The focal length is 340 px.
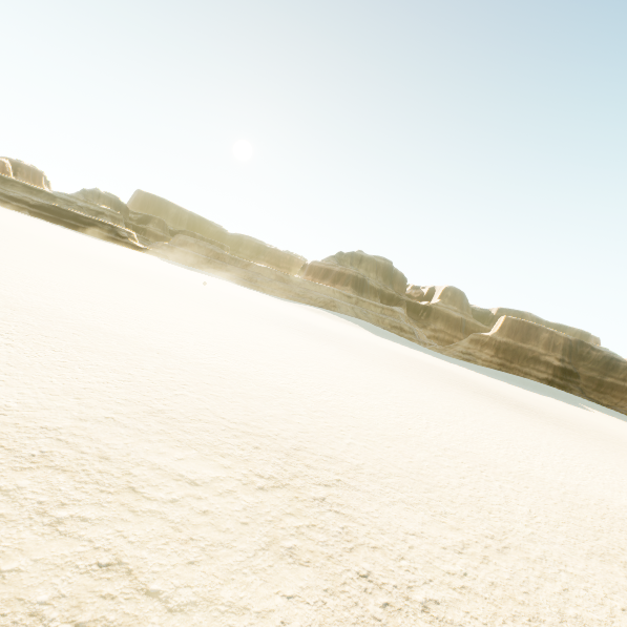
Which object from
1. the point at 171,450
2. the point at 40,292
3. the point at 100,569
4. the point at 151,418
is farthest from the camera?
the point at 40,292

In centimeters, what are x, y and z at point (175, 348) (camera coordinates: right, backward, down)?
(-414, -1007, 105)

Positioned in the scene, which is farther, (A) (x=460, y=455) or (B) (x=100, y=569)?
(A) (x=460, y=455)

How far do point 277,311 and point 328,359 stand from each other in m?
26.1

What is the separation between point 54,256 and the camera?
21.8m

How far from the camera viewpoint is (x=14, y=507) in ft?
10.0

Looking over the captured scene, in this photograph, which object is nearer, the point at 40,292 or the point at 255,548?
the point at 255,548

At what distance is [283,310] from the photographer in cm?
4959

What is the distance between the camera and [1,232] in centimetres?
2560

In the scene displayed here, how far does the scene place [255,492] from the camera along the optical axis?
14.8ft

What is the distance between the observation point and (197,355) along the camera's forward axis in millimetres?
10093

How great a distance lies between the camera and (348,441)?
7361 mm

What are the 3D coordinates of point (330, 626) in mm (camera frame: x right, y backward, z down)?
(144, -2981, 2737)

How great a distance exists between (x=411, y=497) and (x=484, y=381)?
4197cm

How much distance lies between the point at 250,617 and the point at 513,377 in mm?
82037

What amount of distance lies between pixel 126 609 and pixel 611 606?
20.2 ft

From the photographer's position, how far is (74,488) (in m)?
3.50

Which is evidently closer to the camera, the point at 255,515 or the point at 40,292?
the point at 255,515

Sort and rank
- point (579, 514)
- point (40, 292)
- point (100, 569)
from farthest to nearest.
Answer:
point (40, 292) → point (579, 514) → point (100, 569)

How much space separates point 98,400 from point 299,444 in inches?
139

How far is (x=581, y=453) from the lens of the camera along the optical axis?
15554 mm

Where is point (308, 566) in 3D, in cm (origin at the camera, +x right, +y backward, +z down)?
(-6, -356, 265)

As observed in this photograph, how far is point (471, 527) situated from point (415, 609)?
2.55 meters
